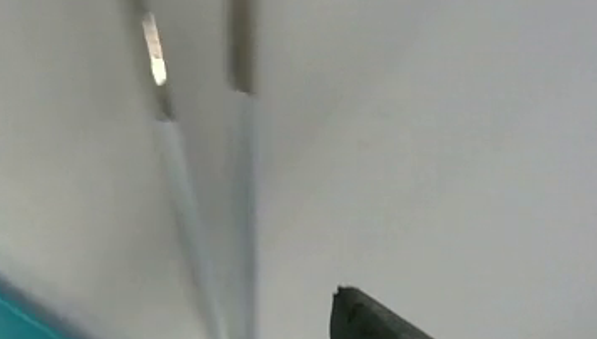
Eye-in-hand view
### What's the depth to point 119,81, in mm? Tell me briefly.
290 millimeters from the camera.

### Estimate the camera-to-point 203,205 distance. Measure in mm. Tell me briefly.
It's about 324 millimeters away.

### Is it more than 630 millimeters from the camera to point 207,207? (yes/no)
No

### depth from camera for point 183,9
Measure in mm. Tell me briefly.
Roughly 295 millimeters from the viewpoint.

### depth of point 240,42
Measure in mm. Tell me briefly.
I'd say 312 millimeters.

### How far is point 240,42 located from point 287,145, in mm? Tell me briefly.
~53 millimeters

